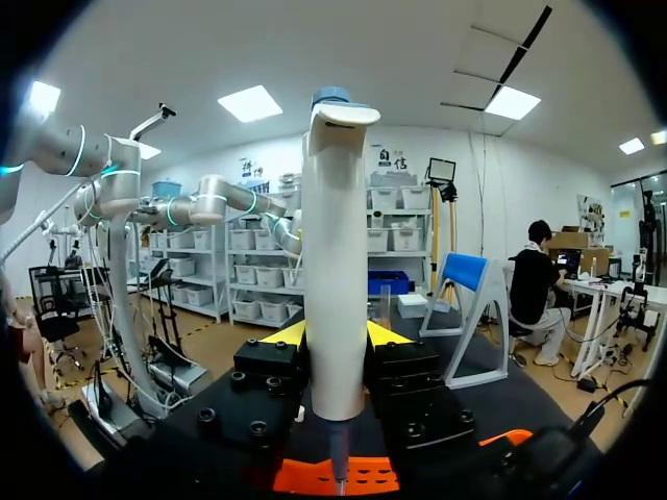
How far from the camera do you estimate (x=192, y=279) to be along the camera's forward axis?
261.4 centimetres

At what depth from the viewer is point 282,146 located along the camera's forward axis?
2.897m

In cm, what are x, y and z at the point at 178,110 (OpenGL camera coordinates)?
(-195.3, 162.5, -179.4)

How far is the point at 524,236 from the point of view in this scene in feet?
7.540

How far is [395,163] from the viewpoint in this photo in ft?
8.625

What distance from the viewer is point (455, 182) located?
2.491 m

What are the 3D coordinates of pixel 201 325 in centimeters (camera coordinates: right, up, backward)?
(-173.8, -105.2, -227.7)

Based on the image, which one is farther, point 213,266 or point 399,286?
point 213,266

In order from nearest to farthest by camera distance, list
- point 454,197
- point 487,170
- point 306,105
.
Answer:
point 454,197
point 306,105
point 487,170

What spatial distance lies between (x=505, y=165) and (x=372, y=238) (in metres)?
2.385

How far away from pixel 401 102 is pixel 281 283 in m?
2.510

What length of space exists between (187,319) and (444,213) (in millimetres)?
3693

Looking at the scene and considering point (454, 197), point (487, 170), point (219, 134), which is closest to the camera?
point (454, 197)

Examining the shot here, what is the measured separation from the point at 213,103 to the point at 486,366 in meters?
3.018

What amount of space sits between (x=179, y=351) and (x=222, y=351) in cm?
47.6

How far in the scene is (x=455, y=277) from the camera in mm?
487

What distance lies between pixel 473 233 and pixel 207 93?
3.578 meters

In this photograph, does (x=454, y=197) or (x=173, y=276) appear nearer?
(x=454, y=197)

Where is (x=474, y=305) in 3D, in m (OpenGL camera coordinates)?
(0.249, -0.114, -0.333)

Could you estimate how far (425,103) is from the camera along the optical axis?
79.36 inches

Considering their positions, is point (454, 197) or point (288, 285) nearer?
point (454, 197)

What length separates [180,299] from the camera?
2.671m

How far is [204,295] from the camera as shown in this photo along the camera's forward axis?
2.745 metres
